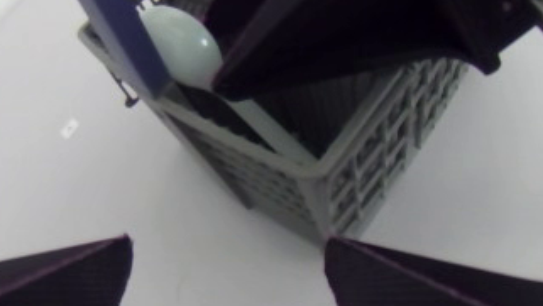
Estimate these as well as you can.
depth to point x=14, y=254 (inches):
10.2
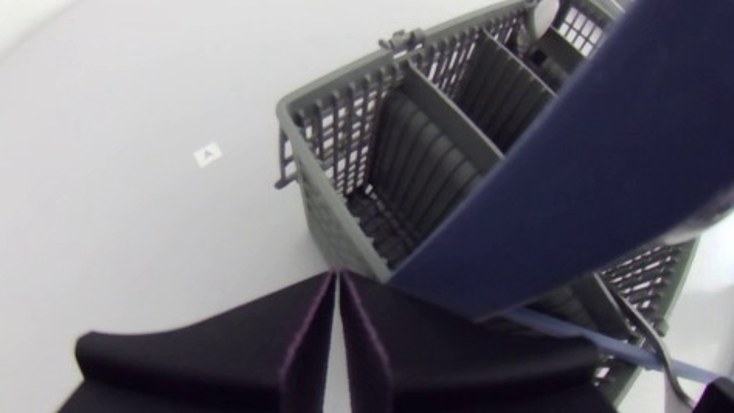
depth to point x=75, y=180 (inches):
8.1
